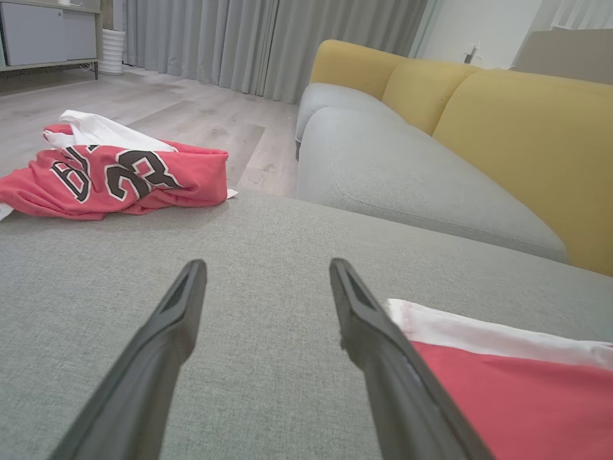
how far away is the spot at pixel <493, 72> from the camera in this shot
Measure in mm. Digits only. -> 1393
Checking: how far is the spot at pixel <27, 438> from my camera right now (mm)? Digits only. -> 134
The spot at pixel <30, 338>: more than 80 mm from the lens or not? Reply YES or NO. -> YES
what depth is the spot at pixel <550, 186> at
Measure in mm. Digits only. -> 883
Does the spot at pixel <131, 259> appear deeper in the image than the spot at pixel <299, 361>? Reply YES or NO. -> YES
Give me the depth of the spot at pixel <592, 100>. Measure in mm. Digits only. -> 856
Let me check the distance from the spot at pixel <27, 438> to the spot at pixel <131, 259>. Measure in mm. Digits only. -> 147
